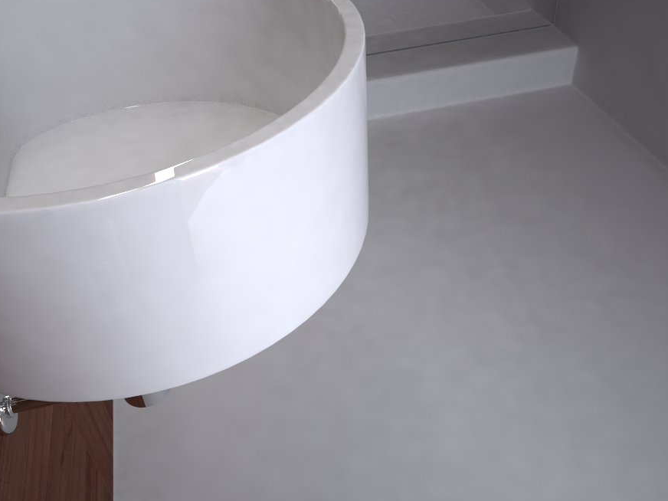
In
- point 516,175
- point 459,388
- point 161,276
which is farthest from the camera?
point 516,175

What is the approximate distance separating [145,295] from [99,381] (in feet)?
0.28

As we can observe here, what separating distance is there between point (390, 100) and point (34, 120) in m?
1.48

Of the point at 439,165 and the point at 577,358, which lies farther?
the point at 439,165

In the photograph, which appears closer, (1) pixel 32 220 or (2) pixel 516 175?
(1) pixel 32 220

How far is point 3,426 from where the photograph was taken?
715 mm

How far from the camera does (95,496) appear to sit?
106cm

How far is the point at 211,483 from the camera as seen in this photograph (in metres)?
1.19

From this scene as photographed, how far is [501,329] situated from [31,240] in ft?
3.89

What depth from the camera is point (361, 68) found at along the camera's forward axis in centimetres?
48

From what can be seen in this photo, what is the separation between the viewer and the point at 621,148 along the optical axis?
190 centimetres

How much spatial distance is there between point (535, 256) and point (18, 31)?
1.23 m

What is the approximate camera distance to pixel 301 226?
46 centimetres

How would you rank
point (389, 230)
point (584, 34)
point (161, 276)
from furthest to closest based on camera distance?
1. point (584, 34)
2. point (389, 230)
3. point (161, 276)

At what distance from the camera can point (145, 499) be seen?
117 centimetres

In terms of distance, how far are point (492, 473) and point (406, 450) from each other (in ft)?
0.50

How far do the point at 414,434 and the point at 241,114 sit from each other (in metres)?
0.75

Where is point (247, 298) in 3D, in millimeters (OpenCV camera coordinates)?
(-58, 32, 454)

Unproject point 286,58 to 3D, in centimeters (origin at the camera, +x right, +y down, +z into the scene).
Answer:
(-5, -19, 67)

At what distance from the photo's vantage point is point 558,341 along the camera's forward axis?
139cm

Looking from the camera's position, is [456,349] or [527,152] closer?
[456,349]

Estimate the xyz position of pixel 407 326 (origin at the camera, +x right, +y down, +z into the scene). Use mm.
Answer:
(156, 161, 1442)

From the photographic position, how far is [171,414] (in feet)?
4.27
